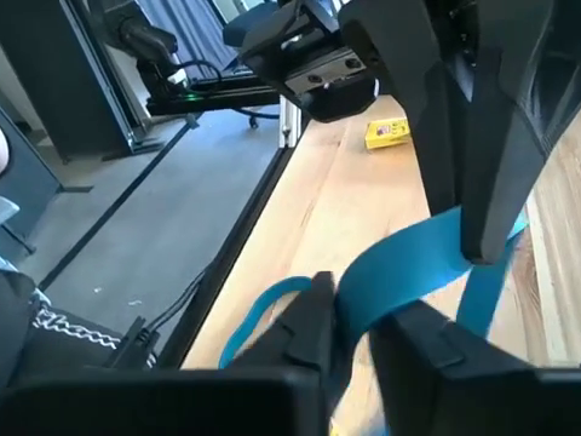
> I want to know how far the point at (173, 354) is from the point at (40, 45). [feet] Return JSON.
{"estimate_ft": 8.2}
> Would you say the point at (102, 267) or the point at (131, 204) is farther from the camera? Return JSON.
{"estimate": "point at (131, 204)"}
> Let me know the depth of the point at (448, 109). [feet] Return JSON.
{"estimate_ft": 0.3}
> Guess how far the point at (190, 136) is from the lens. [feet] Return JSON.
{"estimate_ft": 8.1}
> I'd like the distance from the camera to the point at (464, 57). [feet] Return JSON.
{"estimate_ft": 0.4}
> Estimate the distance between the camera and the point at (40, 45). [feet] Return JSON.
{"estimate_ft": 7.2}
